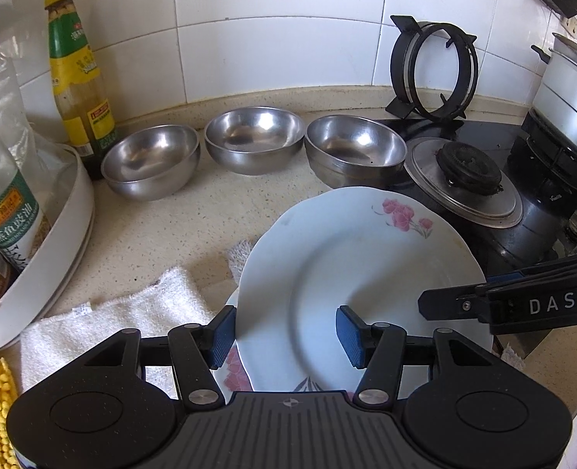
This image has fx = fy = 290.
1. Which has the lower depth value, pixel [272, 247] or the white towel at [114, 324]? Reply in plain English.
Between pixel [272, 247] and the white towel at [114, 324], the one closer to the camera is pixel [272, 247].
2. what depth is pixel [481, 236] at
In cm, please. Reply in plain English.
The z-distance from the camera to pixel [481, 236] is 26.8cm.
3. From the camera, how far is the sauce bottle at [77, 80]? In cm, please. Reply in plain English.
From where the picture was taken, the sauce bottle at [77, 80] is about 22.1cm away.
